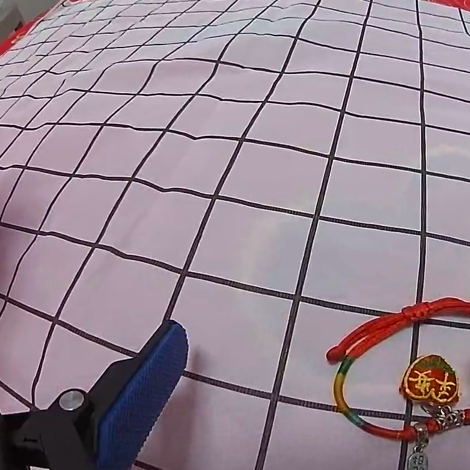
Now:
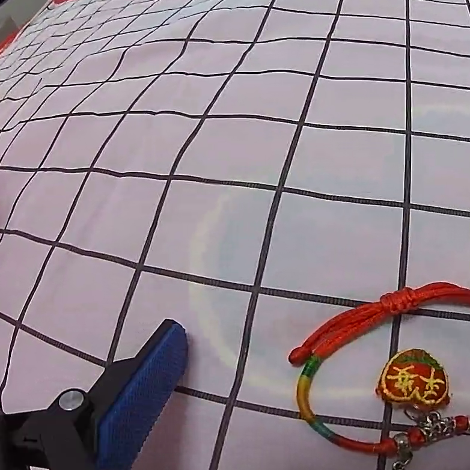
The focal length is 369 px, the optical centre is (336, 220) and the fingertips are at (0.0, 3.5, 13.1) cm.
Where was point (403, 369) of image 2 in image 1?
[422, 373]
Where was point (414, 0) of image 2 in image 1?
[427, 42]
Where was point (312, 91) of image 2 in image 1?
[340, 126]
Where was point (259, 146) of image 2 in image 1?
[295, 177]
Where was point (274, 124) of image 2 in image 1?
[308, 155]
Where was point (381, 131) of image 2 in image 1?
[400, 169]
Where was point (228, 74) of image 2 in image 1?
[261, 103]
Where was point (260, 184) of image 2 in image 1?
[298, 212]
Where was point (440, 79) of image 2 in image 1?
[449, 124]
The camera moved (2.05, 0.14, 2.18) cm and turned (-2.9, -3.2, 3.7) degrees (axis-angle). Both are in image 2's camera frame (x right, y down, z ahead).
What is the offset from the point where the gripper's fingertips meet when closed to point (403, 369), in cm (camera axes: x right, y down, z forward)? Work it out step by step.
Same point in image 1: (422, 373)
Lens distortion: too large to triangulate
Estimated depth ≈ 9.4 cm
Right of the camera ≈ 1.8 cm
Down from the camera ≈ 4.1 cm
Offset = (right, down, depth) − fingertips = (1.8, 4.1, 9.4) − (0.0, 3.5, 13.1) = (1.8, 0.6, -3.7) cm
If I closed now, would that point be between the fingertips? maybe
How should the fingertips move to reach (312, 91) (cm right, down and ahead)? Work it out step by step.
Same point in image 1: (340, 126)
Lens distortion: small
With the camera's turn undone = (340, 126) rotated by (2.9, 3.2, -3.7) degrees = (354, 105)
Disparity in x = 354 − 312 = 42 px
Pixels from centre = 354 − 336 = 18 px
Depth = (focal length × move right − pixels from centre × move ahead) ÷ disparity = (369 × 2.05 − 18 × 2.18) ÷ 42 = (756.45 − 39.24) ÷ 42 = 717.21 ÷ 42 = 17.1 cm
Right of the camera ≈ -1.1 cm
Down from the camera ≈ -6.3 cm
Offset = (right, down, depth) − fingertips = (-1.1, -6.3, 17.1) − (0.0, 3.5, 13.1) = (-1.1, -9.8, 4.0) cm
If I closed now, would that point be between the fingertips? no
